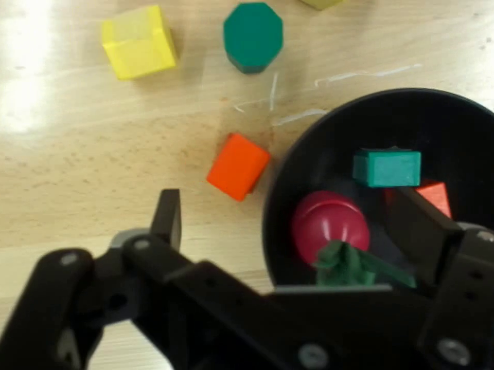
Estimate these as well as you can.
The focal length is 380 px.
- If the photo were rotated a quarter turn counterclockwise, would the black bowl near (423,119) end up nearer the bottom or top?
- top
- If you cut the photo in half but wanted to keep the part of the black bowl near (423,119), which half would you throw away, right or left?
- left
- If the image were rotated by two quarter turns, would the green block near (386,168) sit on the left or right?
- left
